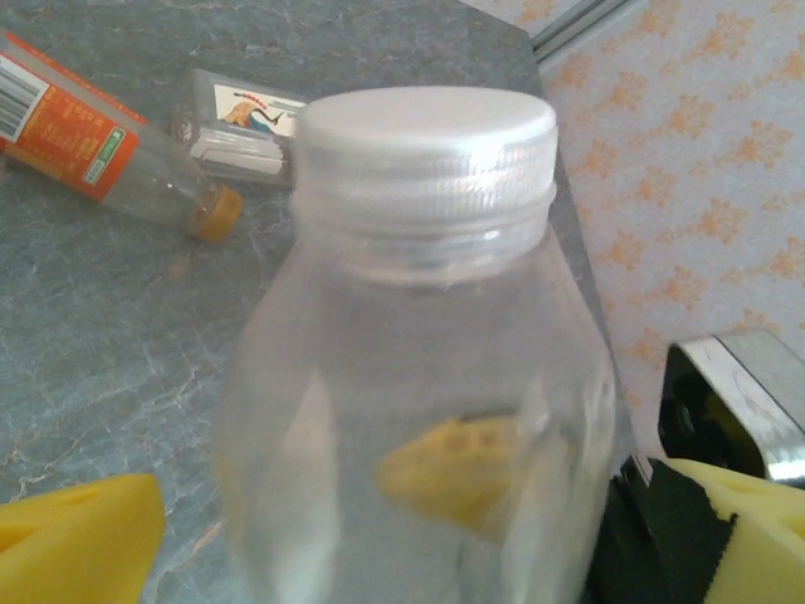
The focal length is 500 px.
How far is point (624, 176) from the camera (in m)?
0.696
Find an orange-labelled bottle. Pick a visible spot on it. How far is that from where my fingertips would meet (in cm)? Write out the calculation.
Where the fingertips would meet: at (402, 486), depth ~ 9.4 cm
Orange-labelled bottle: at (88, 151), depth ~ 27.2 cm
Ahead = object depth - fingertip depth = 27.2 - 9.4 = 17.8 cm
Right of the fingertips ~ -17.2 cm
Down from the fingertips ~ -11.9 cm
Distance = sqrt(ahead**2 + right**2 + down**2) = sqrt(17.8**2 + (-17.2)**2 + (-11.9)**2) = 27.5 cm
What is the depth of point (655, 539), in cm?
9.1
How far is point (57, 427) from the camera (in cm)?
28.0
